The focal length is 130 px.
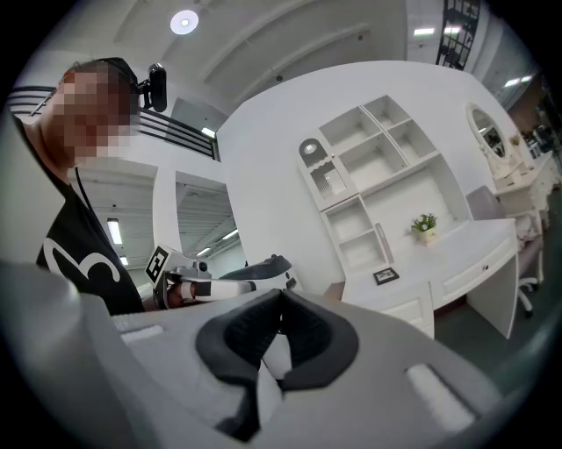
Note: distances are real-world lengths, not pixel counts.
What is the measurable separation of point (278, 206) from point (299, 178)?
367 mm

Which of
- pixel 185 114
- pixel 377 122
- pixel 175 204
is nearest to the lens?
pixel 377 122

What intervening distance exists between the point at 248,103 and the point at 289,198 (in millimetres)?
1982

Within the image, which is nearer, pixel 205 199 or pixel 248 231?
pixel 248 231

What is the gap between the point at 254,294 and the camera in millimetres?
100

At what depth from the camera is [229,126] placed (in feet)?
6.633

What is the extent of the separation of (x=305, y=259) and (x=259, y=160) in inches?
50.75

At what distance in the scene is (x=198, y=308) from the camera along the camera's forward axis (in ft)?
0.202

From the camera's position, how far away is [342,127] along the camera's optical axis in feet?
3.240

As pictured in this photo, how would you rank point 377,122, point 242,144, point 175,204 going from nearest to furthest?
point 377,122 → point 175,204 → point 242,144

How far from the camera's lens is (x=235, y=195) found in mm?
1797

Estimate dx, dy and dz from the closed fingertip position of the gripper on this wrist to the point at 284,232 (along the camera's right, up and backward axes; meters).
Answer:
(0.042, -0.054, -1.261)

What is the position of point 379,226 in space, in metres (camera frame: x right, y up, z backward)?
(0.627, -0.027, -0.736)

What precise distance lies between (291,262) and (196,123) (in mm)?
4290

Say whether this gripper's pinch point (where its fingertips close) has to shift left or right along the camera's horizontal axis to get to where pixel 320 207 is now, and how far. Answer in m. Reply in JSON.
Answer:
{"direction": "right", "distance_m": 0.283}

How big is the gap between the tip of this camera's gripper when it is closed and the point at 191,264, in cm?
18.4

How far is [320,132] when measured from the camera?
0.930 meters

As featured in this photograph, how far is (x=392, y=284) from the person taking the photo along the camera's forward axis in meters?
0.459

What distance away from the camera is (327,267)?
3.697ft

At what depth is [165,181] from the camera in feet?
3.721

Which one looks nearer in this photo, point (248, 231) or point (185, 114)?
point (248, 231)

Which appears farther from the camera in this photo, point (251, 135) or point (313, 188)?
point (251, 135)

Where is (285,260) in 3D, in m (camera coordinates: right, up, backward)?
(0.035, -0.313, -1.056)

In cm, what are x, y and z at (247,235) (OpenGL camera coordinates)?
(-43.8, -16.6, -165.8)

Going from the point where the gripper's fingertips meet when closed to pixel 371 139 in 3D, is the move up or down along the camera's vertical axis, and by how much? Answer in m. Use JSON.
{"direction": "up", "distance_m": 0.665}

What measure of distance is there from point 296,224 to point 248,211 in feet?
2.207

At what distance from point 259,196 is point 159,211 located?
1075 millimetres
